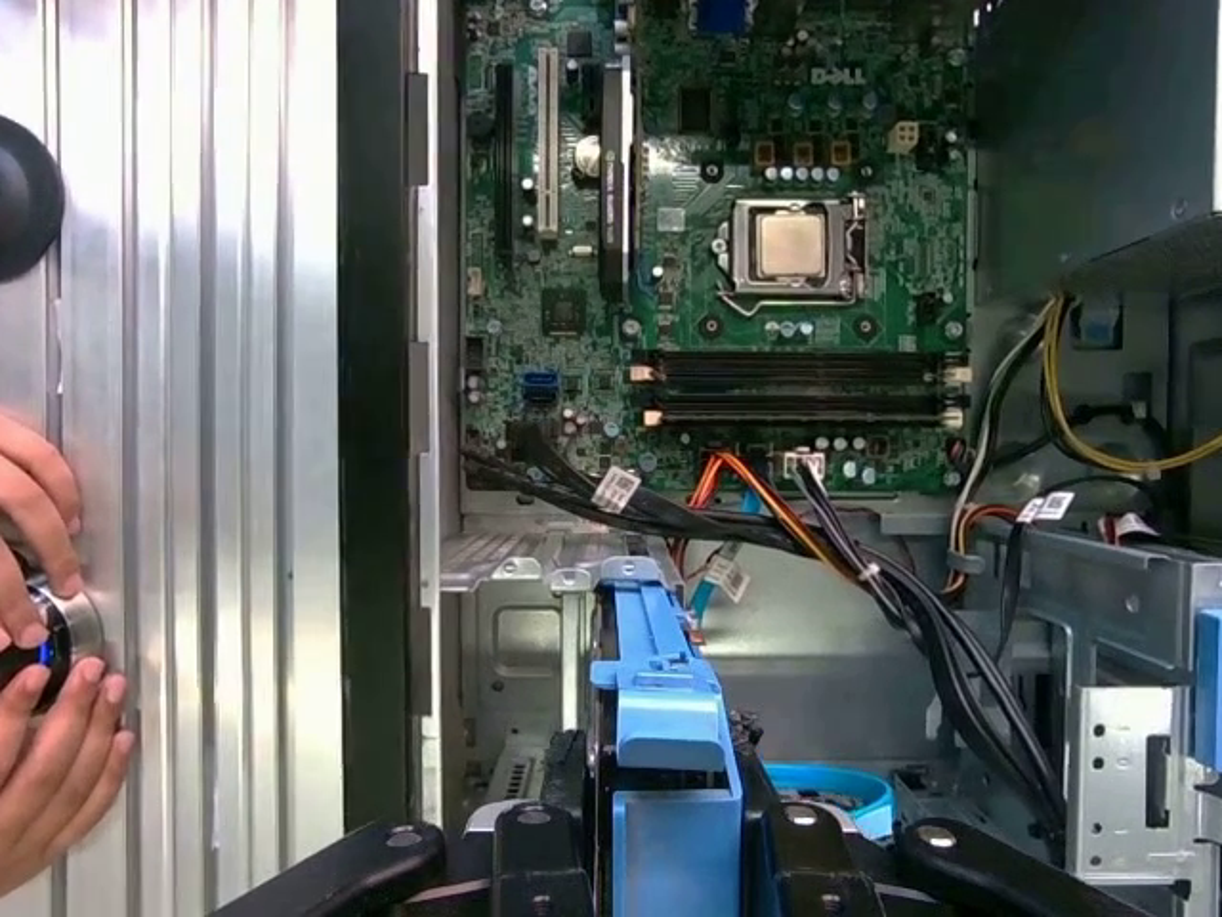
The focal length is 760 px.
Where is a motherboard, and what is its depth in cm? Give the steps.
Pixel: (718, 190)
Edges: (464, 247), (969, 247)
Size in the image = 969 - 464 = 505 px
Real size ≈ 24.4 cm
Distance from the camera = focal length · real size / size in the image = 760 · 24.4 / 505 = 36.7 cm
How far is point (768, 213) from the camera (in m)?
0.360
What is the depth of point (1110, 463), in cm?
32.7
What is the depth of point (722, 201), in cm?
36.2
